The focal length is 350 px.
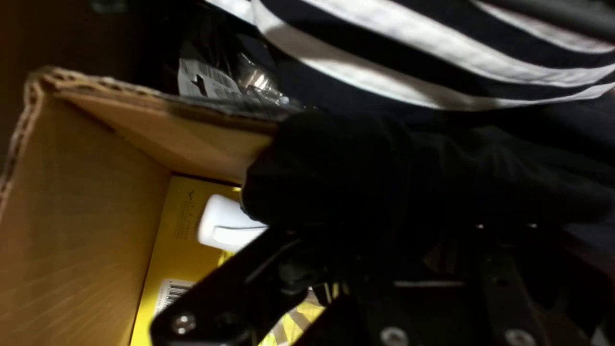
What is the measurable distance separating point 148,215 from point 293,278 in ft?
0.58

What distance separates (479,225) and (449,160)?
0.097 ft

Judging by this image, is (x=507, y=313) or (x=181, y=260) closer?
(x=507, y=313)

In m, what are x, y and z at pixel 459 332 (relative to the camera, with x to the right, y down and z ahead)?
(0.034, 0.036, 0.081)

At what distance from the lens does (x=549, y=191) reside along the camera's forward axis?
113 millimetres

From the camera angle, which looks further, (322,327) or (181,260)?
(181,260)

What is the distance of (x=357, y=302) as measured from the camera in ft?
0.26

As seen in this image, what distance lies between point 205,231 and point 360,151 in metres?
0.18

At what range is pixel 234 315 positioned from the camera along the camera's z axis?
8.5 cm

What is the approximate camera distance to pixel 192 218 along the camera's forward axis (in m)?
0.30

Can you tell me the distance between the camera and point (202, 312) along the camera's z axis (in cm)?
8.4

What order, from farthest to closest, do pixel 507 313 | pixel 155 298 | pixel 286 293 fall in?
pixel 155 298 > pixel 286 293 > pixel 507 313

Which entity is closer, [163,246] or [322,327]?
[322,327]

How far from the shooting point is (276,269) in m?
0.10

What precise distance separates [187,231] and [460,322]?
25.8 cm

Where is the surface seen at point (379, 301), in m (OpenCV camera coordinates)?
(0.016, 0.029, 0.079)

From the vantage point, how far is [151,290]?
299 mm

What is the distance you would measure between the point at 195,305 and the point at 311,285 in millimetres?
47

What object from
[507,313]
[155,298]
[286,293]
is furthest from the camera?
[155,298]

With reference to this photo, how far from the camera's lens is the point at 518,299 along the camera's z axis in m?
0.08

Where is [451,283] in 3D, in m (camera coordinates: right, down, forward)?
(0.038, 0.029, 0.094)

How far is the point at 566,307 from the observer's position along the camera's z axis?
100 mm

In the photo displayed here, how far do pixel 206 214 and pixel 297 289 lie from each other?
6.27 inches
